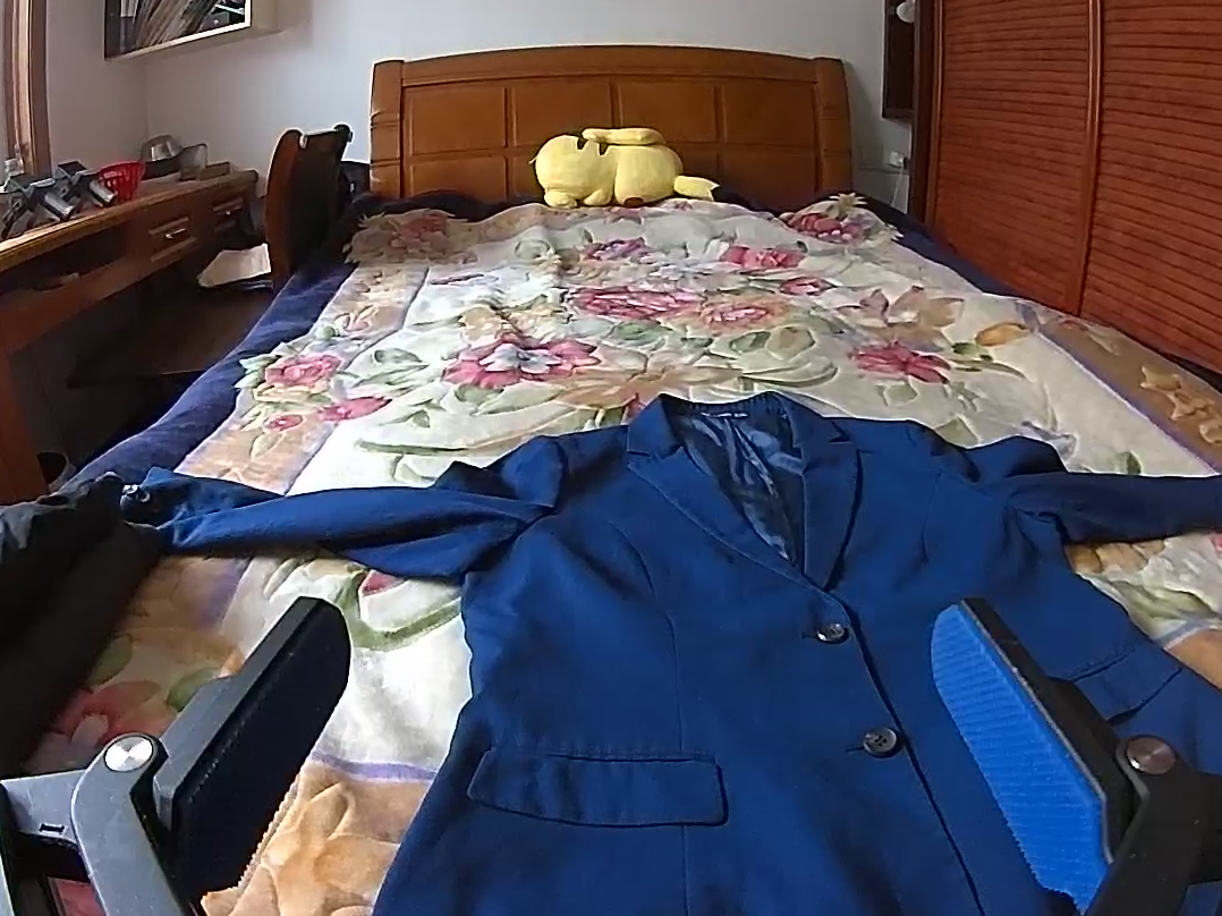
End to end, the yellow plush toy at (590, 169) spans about 0.37 m.
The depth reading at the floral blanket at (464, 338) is 1.02 m.
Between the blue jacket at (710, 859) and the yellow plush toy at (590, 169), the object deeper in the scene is the yellow plush toy.
